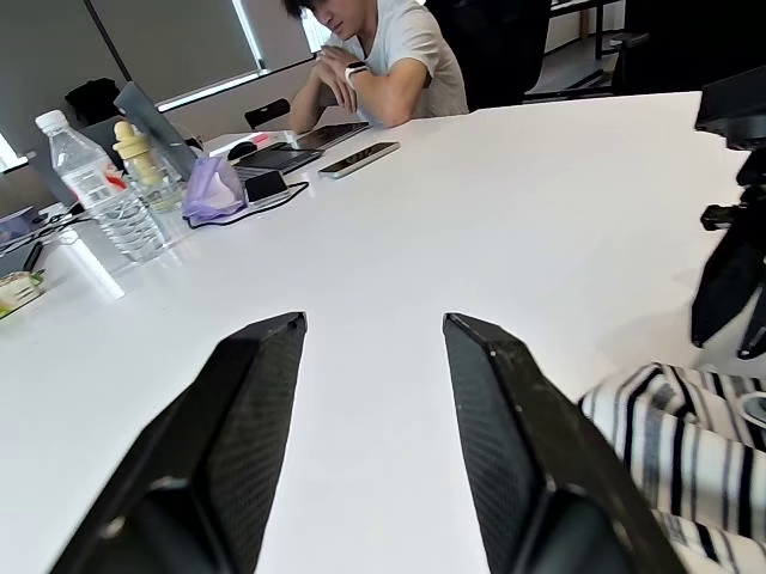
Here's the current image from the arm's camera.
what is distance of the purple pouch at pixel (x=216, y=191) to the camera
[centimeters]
65.6 cm from the camera.

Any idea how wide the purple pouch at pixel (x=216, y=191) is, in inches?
4.4 in or so.

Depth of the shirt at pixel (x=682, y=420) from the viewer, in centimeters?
Somewhere near 15.7 cm.

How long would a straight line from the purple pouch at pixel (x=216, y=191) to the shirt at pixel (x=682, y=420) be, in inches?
Roughly 28.0 in in a straight line.

